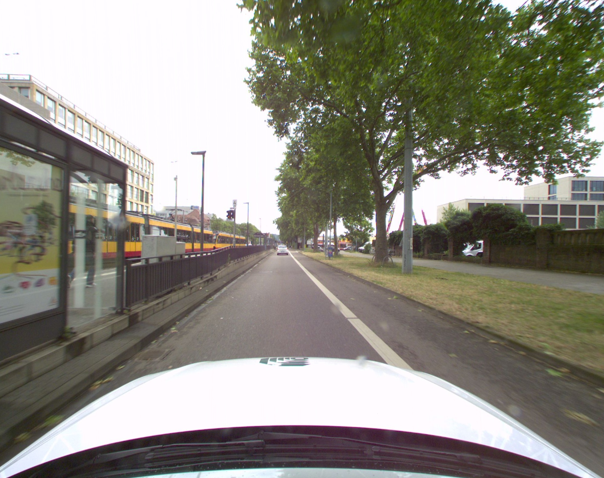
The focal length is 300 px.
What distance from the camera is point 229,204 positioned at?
19003mm

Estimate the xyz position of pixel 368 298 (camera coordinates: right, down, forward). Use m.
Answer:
(1.83, 1.68, 8.72)

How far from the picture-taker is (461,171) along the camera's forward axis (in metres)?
22.3

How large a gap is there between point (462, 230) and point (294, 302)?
23.9 meters

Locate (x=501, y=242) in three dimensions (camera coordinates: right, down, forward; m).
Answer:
(14.03, 0.28, 22.52)

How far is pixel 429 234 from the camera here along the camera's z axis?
3237cm

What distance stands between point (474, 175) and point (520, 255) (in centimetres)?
608

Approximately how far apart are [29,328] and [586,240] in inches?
870

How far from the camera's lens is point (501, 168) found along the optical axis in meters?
20.0

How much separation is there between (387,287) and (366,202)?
23.7 meters

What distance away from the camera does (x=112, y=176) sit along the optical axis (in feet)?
15.2

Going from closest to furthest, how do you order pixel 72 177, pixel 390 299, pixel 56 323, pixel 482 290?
pixel 56 323 < pixel 72 177 < pixel 390 299 < pixel 482 290

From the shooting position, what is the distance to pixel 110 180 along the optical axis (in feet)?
14.9

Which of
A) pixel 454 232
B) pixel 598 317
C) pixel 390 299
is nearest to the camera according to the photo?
pixel 598 317

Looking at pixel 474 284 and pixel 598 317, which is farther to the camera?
pixel 474 284

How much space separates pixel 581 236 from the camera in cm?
1690

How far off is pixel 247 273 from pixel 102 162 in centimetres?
1271

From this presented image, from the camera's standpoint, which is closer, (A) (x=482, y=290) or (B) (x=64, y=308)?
(B) (x=64, y=308)

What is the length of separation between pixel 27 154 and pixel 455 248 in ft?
97.6

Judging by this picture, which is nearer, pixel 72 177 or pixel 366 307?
pixel 72 177

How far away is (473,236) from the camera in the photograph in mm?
27375

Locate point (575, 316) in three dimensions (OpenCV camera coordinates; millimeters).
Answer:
(5356, 1527, 6322)

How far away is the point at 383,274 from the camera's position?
1502 cm
